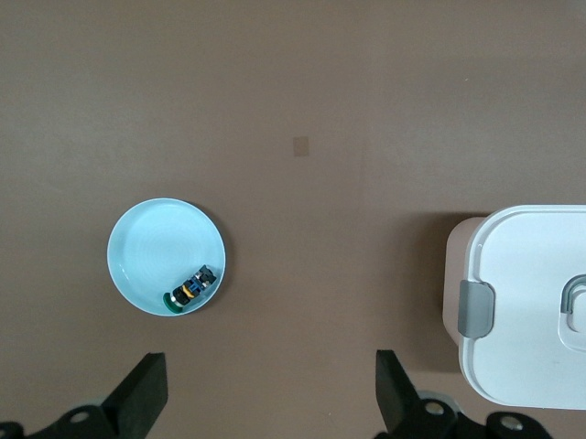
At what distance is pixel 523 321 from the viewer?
39.6 centimetres

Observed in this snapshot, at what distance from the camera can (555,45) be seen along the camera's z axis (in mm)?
519

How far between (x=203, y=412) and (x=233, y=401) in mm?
53

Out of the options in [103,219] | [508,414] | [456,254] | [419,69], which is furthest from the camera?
[103,219]

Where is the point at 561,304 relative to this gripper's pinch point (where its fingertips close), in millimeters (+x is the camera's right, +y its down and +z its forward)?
(310, 29, 232)

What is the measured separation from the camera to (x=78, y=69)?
0.55 m

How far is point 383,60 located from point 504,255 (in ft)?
1.08

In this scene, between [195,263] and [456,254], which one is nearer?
[456,254]

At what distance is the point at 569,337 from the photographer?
1.302ft

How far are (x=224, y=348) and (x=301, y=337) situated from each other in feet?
0.42

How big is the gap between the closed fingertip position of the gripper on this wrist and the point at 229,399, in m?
0.49

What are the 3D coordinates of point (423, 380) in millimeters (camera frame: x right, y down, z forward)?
(206, 253, 569)

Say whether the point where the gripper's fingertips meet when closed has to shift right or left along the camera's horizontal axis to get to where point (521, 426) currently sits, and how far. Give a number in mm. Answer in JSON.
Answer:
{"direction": "right", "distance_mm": 69}

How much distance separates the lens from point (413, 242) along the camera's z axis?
0.55 metres

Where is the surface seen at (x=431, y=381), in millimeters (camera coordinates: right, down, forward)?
(219, 256, 568)

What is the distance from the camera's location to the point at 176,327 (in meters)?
0.58

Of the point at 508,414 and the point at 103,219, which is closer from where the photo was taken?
the point at 508,414

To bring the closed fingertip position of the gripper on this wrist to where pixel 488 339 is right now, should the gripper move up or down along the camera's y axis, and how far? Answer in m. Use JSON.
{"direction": "down", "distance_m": 0.070}

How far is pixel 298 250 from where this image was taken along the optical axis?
55.8cm

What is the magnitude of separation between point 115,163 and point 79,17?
0.743ft

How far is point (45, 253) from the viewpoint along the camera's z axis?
22.56 inches

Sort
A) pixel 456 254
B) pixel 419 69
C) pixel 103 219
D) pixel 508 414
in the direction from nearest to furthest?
1. pixel 508 414
2. pixel 456 254
3. pixel 419 69
4. pixel 103 219

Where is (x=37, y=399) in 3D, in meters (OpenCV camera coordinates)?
(-0.437, 0.297, 0.594)

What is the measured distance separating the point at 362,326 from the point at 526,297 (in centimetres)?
24.3

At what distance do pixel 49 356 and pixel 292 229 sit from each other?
1.508 ft

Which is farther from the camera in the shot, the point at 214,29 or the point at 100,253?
the point at 100,253

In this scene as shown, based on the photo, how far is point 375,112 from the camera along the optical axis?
0.54 meters
